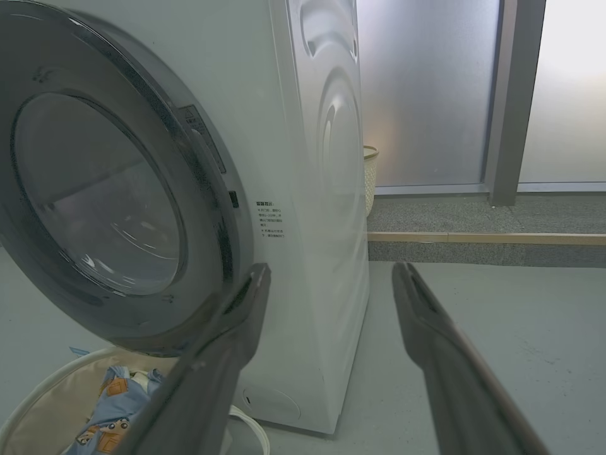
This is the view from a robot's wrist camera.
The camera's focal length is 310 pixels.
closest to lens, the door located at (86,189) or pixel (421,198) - The door located at (86,189).
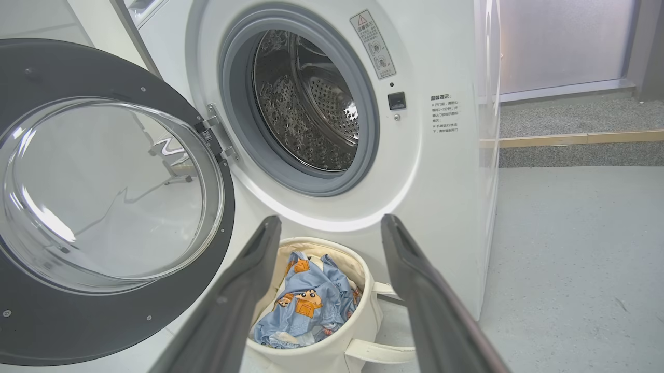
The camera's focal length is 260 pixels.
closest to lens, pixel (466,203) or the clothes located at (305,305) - Pixel (466,203).
